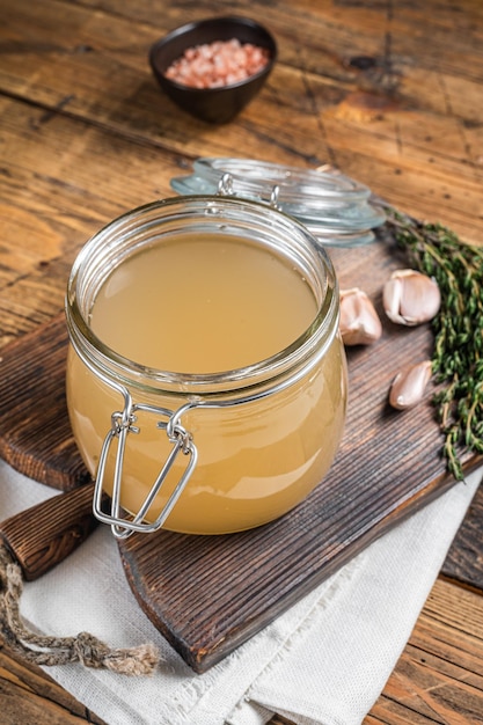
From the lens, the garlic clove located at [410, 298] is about 67.6 centimetres away.
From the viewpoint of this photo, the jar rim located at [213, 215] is 60.7 centimetres away.
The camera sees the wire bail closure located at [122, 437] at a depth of 54.4 centimetres.
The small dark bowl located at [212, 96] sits 81.5 centimetres from the camera.
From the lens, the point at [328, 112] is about 85.3 centimetres away.
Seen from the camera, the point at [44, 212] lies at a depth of 78.9 centimetres.
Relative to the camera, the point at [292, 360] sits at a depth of 54.1 centimetres.
